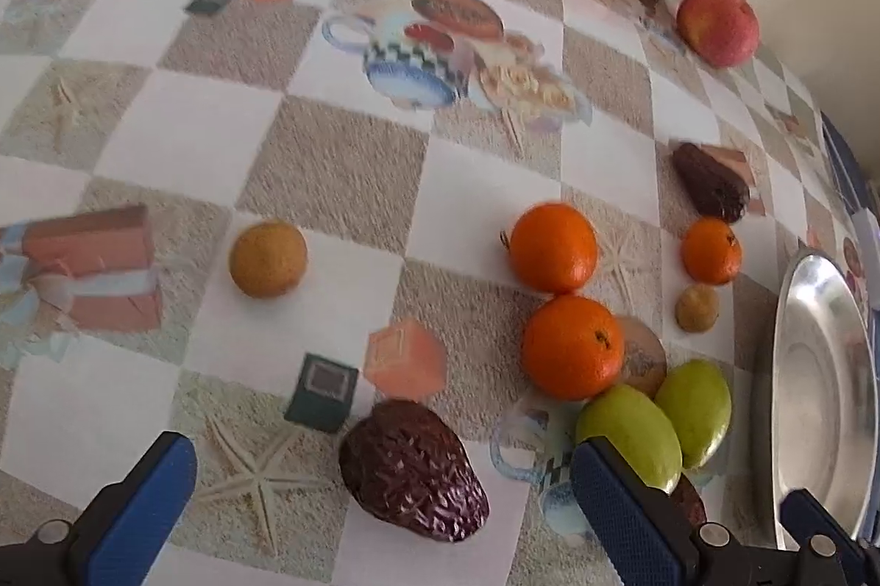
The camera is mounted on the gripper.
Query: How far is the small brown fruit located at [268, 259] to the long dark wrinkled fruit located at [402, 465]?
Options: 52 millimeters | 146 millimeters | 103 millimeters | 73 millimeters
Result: 73 millimeters
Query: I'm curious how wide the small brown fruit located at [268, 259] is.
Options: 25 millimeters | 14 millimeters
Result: 25 millimeters
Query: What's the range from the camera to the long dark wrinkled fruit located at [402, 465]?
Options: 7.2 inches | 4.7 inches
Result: 4.7 inches
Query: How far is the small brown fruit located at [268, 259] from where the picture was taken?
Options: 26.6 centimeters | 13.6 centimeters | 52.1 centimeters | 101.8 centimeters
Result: 13.6 centimeters
